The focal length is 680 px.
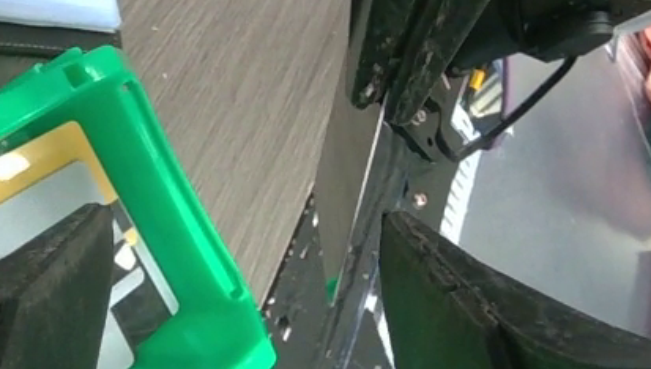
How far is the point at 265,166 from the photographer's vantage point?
357mm

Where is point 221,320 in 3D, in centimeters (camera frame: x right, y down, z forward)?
(-4.0, 5.2, 26.1)

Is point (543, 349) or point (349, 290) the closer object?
point (543, 349)

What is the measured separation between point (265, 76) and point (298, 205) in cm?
7.3

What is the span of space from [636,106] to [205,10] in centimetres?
60.9

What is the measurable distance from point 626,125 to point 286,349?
0.557 meters

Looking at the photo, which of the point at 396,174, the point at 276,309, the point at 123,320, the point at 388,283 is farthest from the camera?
the point at 396,174

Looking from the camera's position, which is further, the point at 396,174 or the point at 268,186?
the point at 396,174

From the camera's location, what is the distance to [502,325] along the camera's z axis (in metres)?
0.085

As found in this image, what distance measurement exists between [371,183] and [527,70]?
0.823ft

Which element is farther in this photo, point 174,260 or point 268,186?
point 268,186

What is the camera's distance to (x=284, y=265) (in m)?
0.356

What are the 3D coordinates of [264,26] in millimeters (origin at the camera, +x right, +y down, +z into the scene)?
(-35, -88, 374)

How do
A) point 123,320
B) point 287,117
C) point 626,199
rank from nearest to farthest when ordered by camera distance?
point 123,320, point 287,117, point 626,199

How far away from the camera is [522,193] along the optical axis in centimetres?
55.8

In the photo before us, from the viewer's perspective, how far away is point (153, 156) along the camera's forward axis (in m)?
0.254

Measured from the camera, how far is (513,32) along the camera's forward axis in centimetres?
43.8

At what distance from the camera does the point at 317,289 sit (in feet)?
1.213

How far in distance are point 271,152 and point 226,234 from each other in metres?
0.056

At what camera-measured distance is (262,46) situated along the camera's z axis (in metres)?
0.371

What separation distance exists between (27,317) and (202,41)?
26.8 cm

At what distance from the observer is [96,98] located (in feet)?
0.813

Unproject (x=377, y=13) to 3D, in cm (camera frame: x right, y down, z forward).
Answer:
(0.9, -3.1, 12.2)
